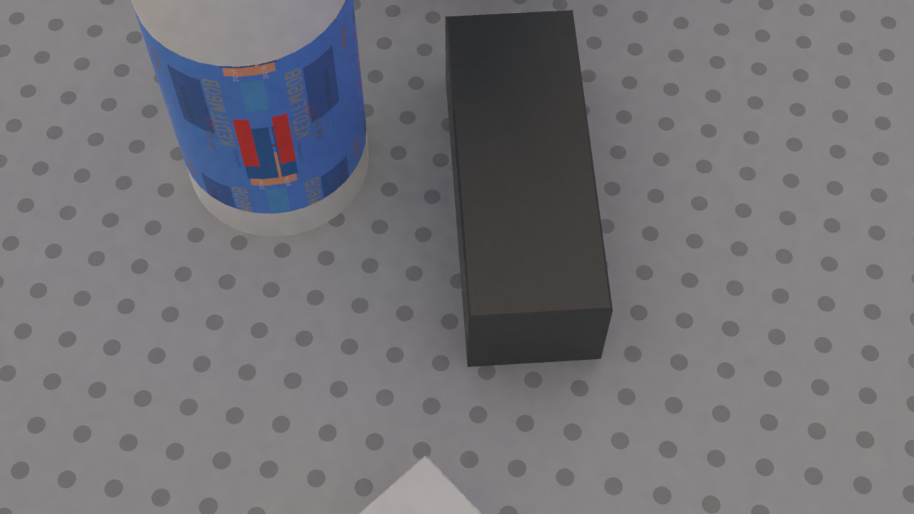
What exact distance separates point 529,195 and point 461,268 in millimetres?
32

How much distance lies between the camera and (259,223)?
424 mm

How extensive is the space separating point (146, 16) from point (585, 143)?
0.135m

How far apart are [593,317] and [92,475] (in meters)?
0.153

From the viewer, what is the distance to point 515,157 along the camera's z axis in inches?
15.88

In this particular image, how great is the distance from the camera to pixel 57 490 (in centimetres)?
39.2

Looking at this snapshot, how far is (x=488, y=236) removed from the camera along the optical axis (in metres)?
0.391

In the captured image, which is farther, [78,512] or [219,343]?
[219,343]

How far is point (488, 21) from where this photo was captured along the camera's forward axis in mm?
427

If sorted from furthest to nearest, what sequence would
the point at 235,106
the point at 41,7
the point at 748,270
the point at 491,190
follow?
the point at 41,7
the point at 748,270
the point at 491,190
the point at 235,106

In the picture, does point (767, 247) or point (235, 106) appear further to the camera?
point (767, 247)

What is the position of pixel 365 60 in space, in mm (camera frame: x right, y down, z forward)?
(-32, -68, 463)

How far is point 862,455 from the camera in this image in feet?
1.304

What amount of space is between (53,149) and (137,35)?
0.052 m

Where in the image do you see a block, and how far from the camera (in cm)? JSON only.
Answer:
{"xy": [525, 190], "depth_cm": 39.8}

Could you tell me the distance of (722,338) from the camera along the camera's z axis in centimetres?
41.5

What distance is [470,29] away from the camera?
425 mm

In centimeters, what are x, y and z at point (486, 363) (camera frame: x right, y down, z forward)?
(0.9, 3.2, 40.8)
